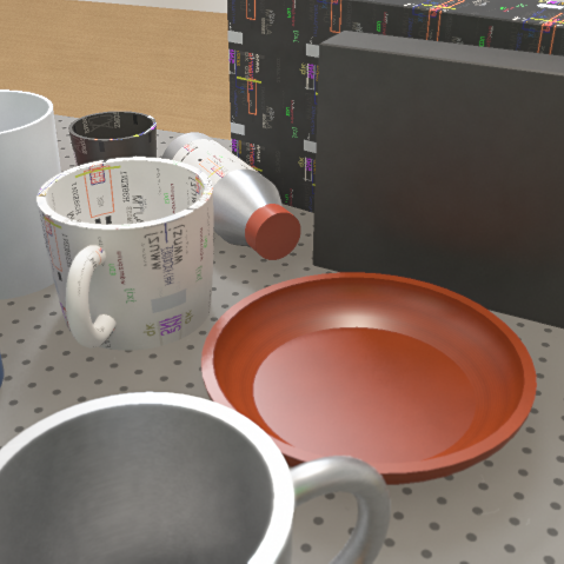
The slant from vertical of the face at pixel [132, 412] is 0°.
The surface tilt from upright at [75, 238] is 1°.
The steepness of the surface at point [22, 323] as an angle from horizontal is 0°.
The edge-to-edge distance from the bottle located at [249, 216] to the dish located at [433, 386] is 1.8 inches.
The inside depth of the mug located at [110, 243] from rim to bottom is 2.4 inches.
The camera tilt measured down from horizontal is 31°.
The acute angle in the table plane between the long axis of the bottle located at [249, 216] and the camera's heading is 30°.
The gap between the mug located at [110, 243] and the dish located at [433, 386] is 0.9 inches.
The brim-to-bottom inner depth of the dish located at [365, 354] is 0.8 inches.
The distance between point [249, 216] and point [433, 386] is 6.0 inches.
